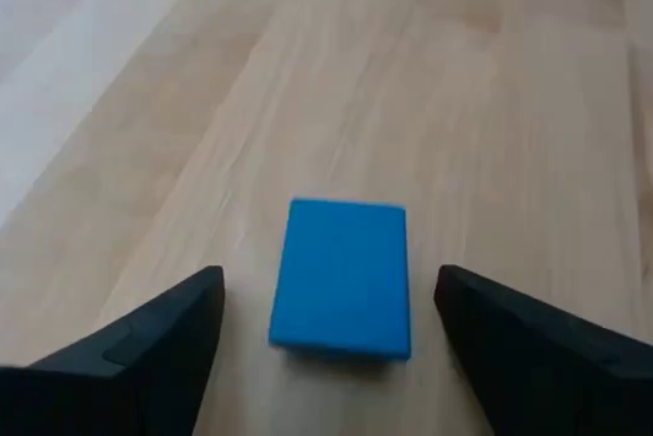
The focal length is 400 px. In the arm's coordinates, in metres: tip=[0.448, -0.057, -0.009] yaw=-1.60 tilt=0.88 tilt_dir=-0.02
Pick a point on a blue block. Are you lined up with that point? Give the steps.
Blue block: pixel (340, 279)
Going straight down, the gripper lands at: (328, 288)
Gap right in the picture ≈ 0.000 m
Gap up in the picture ≈ -0.009 m (as if seen from straight overhead; perspective puts the point's pixel above the landing spot)
Picture right, in the arm's axes = (cos(yaw), sin(yaw)) = (cos(-1.60), sin(-1.60)) = (-0.029, -1.000)
Picture up, in the arm's axes = (-sin(yaw), cos(yaw)) = (1.000, -0.029)
Move = gap right · picture right + gap up · picture up = 0.000 · (-0.029, -1.000) + (-0.009) · (1.000, -0.029) = (-0.009, 0.000) m
Target = tip + move = (0.448, -0.057) + (-0.009, 0.000) = (0.439, -0.057) m
Distance to move = √((-0.009)² + 0.000²) = 0.009 m
Lined up (within 0.02 m)? 0.009 < 0.02, so yes
